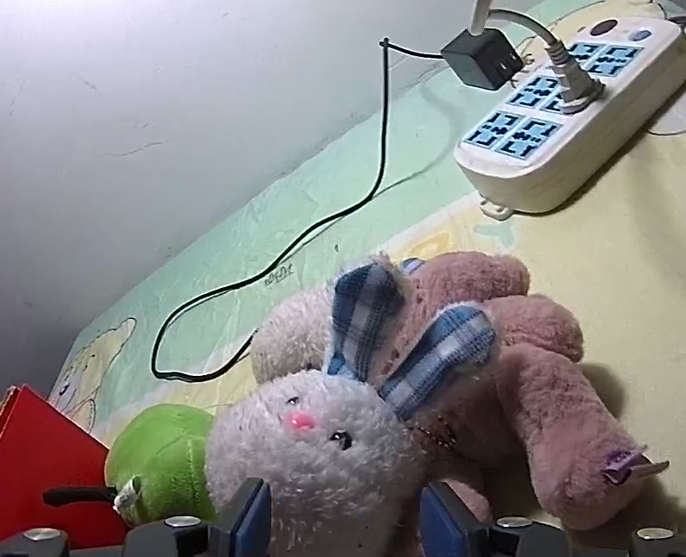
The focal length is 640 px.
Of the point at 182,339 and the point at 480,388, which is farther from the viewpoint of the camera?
the point at 182,339

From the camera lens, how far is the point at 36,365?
86.2 cm

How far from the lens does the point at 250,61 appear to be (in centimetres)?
63.3

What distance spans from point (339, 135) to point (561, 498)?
540 mm

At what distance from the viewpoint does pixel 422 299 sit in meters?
0.28

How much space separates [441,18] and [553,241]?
0.36m

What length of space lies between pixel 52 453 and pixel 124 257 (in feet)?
1.53

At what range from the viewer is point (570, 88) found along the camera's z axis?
345 millimetres

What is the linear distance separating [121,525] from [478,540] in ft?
1.01

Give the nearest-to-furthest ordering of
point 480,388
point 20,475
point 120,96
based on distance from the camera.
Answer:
1. point 480,388
2. point 20,475
3. point 120,96

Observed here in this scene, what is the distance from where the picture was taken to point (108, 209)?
725 millimetres

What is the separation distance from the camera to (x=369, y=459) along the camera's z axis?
21.2 centimetres

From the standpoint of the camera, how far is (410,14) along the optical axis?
0.60 meters

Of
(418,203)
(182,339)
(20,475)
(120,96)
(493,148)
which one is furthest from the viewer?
(120,96)

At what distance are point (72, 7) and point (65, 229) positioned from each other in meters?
0.28

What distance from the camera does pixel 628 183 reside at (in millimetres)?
330

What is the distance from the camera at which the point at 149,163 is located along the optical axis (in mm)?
695

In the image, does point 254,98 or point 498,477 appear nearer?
point 498,477

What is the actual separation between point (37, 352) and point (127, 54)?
1.507 ft

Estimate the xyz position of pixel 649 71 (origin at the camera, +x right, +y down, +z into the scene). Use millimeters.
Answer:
(183, -128, 343)

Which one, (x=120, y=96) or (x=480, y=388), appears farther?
(x=120, y=96)

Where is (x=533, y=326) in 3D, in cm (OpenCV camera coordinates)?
(7.4, 1.8, 24.4)

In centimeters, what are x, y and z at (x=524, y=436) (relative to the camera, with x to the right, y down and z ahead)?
(6.6, 5.7, 22.3)
